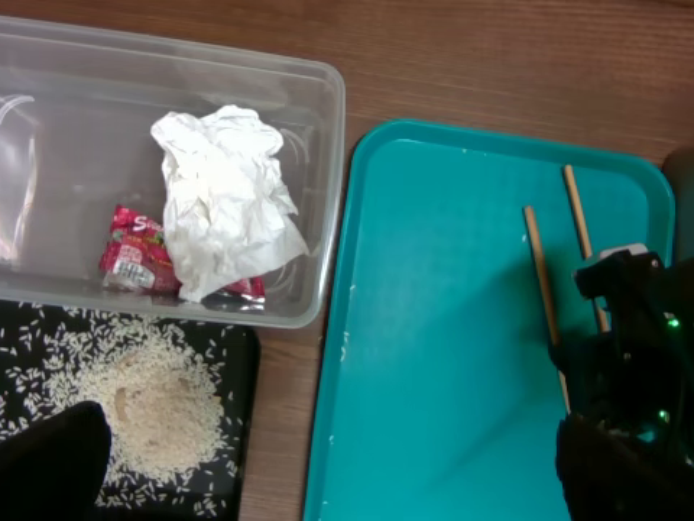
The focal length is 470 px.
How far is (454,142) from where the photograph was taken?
433 mm

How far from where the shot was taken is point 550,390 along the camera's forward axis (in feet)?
1.411

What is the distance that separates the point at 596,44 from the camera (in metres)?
0.459

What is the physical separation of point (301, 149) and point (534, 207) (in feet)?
0.725

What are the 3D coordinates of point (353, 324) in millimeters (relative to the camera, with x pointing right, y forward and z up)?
(6, 418, -57)

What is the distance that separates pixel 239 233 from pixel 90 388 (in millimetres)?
186

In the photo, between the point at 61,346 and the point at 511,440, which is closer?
the point at 61,346

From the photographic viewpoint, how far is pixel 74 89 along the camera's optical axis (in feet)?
1.300

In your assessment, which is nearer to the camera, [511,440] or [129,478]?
[129,478]

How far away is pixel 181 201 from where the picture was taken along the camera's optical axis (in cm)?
35.9

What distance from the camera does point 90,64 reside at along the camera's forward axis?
1.185 feet

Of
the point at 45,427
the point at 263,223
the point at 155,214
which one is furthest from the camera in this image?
the point at 155,214

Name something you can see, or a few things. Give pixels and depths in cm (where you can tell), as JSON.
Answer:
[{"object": "clear tub", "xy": [321, 87]}, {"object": "white tissue", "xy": [226, 203], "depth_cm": 37.2}]

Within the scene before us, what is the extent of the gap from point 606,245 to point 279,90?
0.327 metres

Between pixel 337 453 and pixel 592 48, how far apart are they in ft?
1.478

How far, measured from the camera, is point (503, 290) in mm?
432

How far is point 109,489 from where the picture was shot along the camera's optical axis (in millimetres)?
388

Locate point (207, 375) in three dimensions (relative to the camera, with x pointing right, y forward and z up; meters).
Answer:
(-0.120, 0.402, -0.099)
